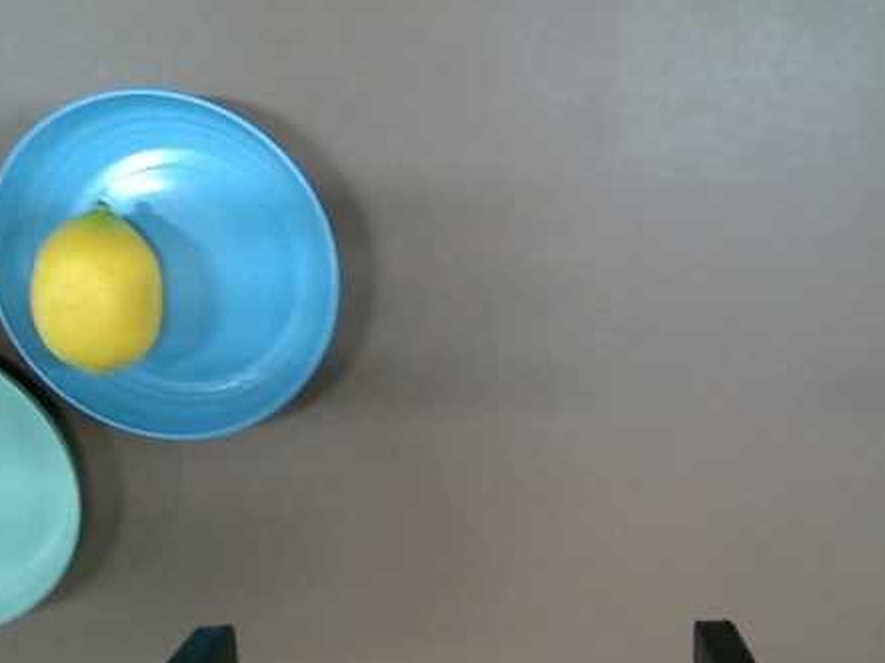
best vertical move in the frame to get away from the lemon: down
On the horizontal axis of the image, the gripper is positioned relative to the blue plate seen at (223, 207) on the right.
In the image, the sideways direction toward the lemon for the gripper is left.
